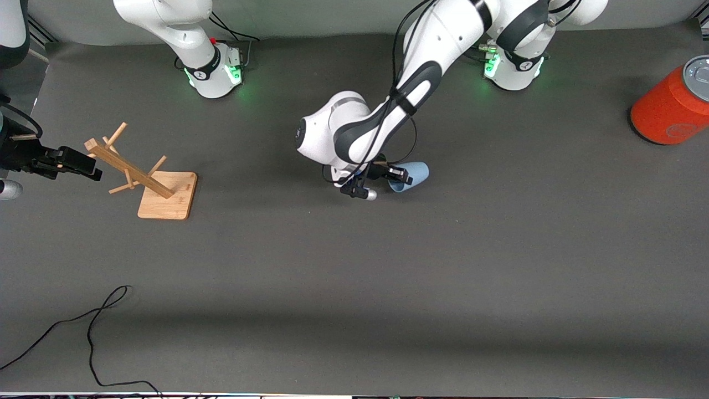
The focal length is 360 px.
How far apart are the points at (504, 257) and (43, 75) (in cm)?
174.1
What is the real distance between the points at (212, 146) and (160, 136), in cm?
19.1
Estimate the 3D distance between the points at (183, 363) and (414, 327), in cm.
62.8
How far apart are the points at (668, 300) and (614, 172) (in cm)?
38.3
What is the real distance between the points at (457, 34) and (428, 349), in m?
0.759
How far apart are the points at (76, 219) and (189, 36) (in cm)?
67.0
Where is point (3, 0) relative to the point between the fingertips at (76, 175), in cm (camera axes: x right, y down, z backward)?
10.7, -19.2, 25.2
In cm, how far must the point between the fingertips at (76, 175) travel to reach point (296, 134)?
42.7
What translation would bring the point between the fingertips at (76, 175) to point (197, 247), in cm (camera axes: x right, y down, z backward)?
5.8, 18.7, -39.4
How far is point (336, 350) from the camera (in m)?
0.968
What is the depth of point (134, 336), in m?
0.995
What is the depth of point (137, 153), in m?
1.208
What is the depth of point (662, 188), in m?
1.079
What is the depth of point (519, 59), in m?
1.109
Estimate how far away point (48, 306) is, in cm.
104.1
